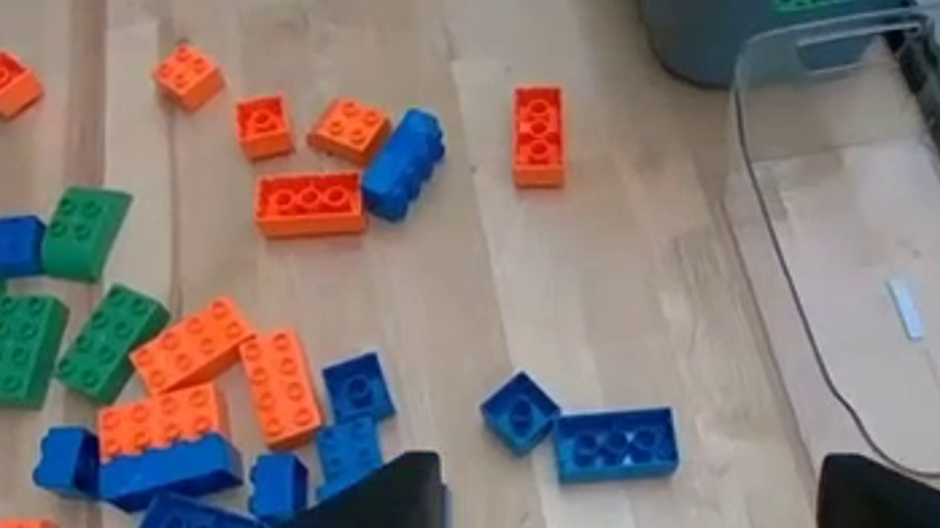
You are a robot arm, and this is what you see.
The straight-line distance between the gripper tips and the blue block at column 612, row 445 is 37.0 centimetres.
